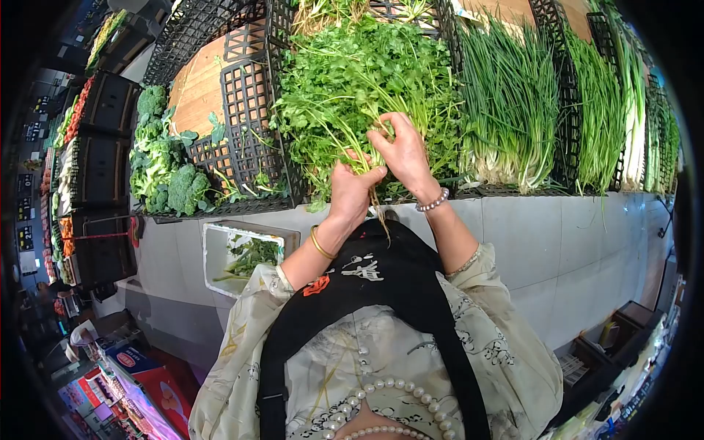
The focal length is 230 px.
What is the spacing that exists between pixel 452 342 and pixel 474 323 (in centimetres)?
2.8

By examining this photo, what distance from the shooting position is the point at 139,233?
1.526 meters

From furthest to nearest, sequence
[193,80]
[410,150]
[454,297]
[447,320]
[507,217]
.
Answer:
[507,217]
[193,80]
[410,150]
[454,297]
[447,320]

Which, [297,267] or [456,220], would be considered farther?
[297,267]

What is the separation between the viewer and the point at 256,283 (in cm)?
37.2

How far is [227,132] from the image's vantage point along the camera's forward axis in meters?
0.505

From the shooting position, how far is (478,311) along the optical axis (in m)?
0.193

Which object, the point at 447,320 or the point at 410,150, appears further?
the point at 410,150

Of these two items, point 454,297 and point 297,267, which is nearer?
point 454,297

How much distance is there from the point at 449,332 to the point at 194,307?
2.152m

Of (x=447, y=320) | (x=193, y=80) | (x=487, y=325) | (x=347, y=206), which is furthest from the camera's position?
(x=193, y=80)

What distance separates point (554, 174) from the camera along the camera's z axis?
0.455 meters

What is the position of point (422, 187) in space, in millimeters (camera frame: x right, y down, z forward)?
(109, -51, 309)

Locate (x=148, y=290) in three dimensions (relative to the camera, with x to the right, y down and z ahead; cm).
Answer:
(-200.2, 68.4, 153.0)

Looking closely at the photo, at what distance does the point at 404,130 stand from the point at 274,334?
316mm

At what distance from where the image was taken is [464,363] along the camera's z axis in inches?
5.98

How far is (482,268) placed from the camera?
0.305 m

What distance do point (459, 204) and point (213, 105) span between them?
1.392m

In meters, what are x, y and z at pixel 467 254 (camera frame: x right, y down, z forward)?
(0.189, 0.050, 0.316)

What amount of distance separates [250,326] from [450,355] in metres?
0.220

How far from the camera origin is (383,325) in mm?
215

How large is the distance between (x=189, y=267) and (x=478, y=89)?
6.961 ft

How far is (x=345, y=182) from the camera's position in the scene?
335 millimetres
